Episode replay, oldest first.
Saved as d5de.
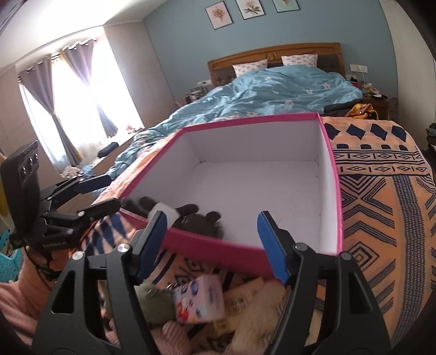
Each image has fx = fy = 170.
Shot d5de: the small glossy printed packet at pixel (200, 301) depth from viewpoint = 0.13 metres
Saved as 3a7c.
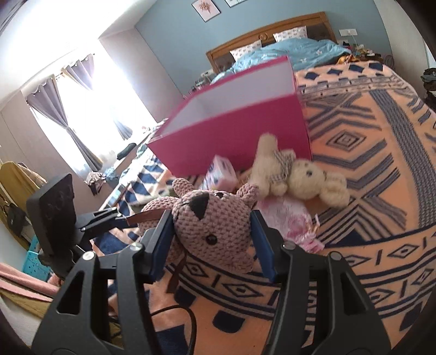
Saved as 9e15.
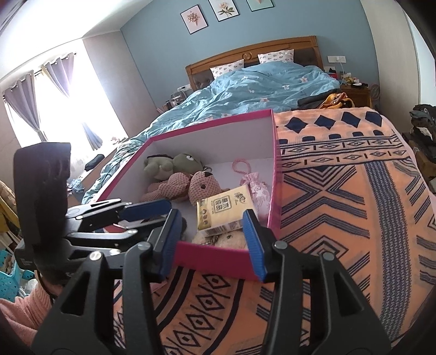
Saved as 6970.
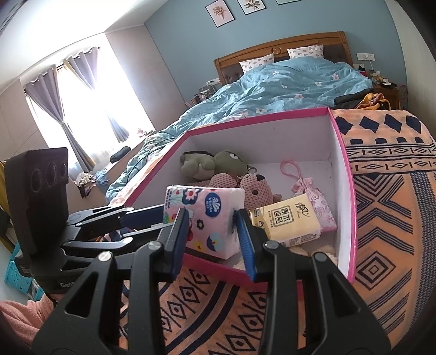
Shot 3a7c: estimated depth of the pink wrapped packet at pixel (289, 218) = 0.14 metres
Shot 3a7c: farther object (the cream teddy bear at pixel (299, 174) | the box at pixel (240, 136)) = the box
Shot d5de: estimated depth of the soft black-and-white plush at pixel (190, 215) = 0.23 metres
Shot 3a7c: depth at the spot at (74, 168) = 1.81 metres
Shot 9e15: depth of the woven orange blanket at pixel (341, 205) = 0.19 metres
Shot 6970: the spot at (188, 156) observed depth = 0.33 metres
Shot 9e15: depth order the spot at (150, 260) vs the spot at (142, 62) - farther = the spot at (142, 62)
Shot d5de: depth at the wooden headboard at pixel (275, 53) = 1.50 metres
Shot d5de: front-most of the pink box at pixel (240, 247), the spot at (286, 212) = the pink box at pixel (240, 247)
